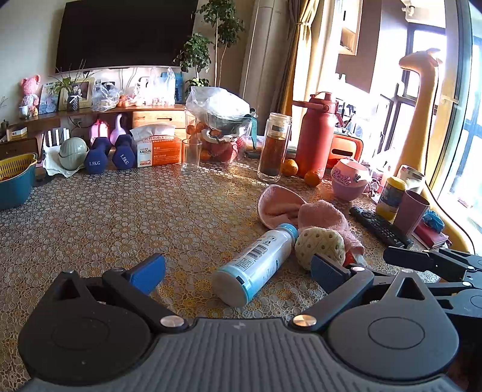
Input: Suppose the bottle @ (236, 281) stays put and the yellow holed sponge ball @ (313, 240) gets nudged toward it. Seen from the camera, does the yellow holed sponge ball slide left or right?
A) right B) left
Output: B
Input: If the goal is to get the tissue box @ (154, 150) nearer the photo's vertical midline, should I tap its right or left side?
A) right B) left
Output: B
Input: Would a small pan to the right move the tissue box @ (154, 150) closer to the edge of the picture?
A) yes B) no
Output: A
